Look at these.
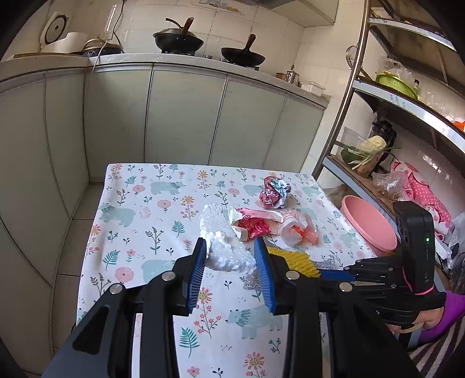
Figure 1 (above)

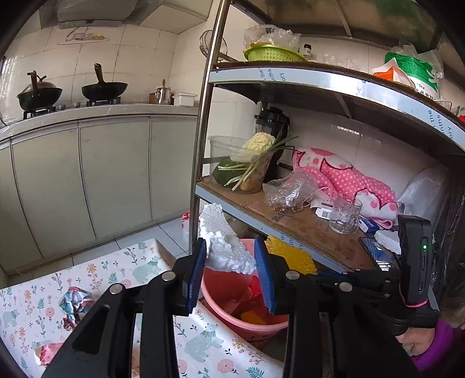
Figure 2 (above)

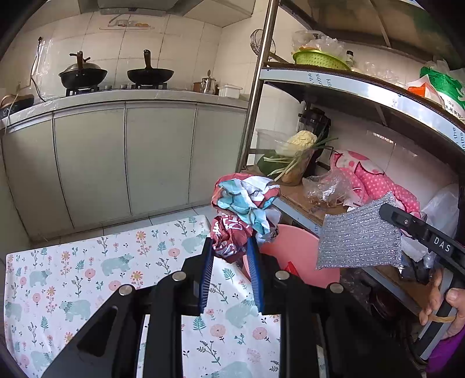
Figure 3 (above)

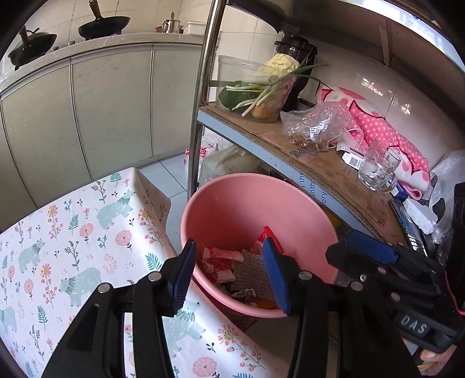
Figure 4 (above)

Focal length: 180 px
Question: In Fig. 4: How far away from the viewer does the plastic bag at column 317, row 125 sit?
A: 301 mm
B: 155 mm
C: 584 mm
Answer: A

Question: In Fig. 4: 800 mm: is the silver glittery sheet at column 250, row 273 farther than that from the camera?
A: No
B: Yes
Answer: A

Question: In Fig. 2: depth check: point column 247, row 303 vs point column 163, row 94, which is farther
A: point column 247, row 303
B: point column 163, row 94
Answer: B

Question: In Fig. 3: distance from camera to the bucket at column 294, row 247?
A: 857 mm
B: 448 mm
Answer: B

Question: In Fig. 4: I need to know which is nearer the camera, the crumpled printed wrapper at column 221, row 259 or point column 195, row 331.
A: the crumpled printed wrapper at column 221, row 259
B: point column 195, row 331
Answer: B

